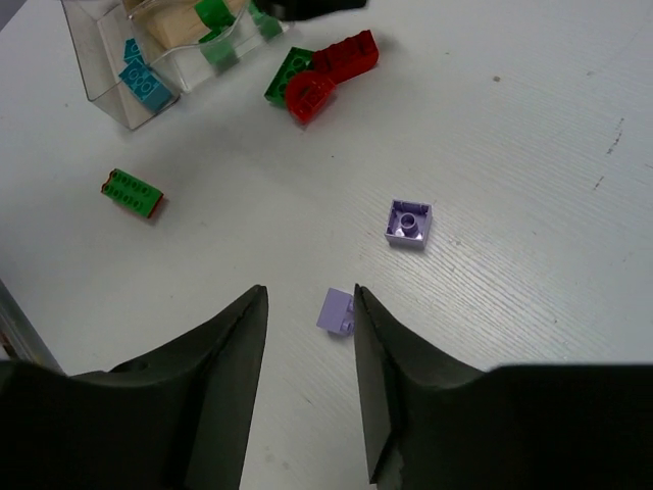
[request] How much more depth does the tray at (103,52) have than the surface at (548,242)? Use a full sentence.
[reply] Compared with the surface at (548,242), the tray at (103,52) is farther from the lens by 22 cm.
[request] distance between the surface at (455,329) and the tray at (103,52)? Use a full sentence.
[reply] In the real scene, the surface at (455,329) and the tray at (103,52) are separated by 56 cm, point to point.
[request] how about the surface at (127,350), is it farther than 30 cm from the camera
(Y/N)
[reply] Y.
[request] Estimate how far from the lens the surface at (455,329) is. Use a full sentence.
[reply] Measured from the camera, the surface at (455,329) is 31 cm away.
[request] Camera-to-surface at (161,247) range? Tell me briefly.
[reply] The surface at (161,247) sits 42 cm from the camera.
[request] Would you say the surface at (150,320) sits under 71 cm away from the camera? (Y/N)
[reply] Y.
